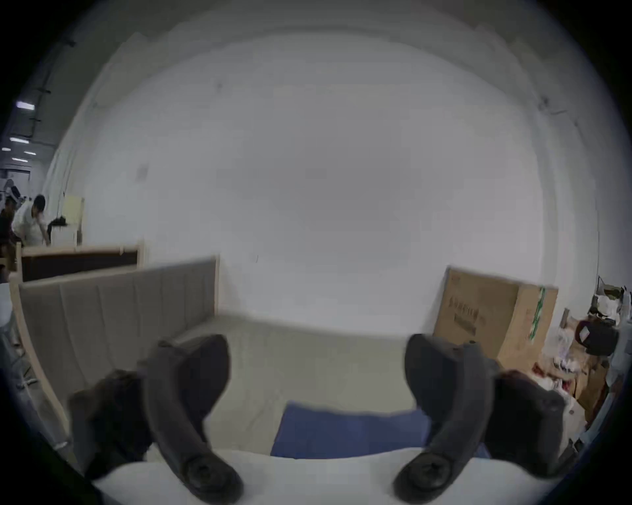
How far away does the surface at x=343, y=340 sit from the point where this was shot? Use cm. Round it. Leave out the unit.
102
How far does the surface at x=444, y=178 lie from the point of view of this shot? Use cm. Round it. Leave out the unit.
102
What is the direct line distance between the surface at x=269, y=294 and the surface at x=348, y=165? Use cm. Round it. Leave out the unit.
95
